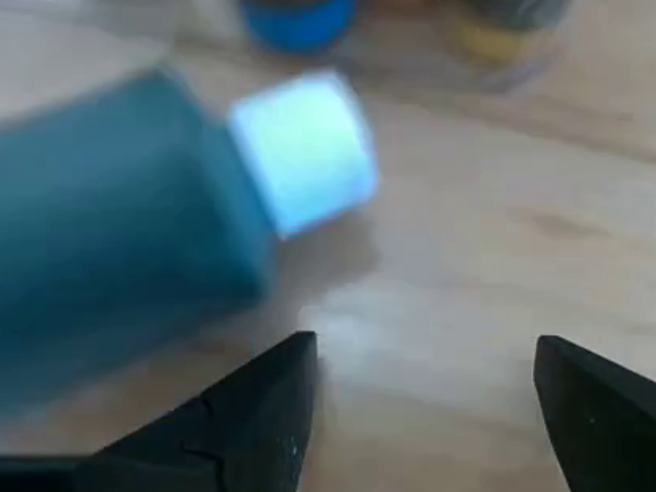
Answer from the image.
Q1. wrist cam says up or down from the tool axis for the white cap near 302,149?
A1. Up

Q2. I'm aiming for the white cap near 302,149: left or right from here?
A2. Left

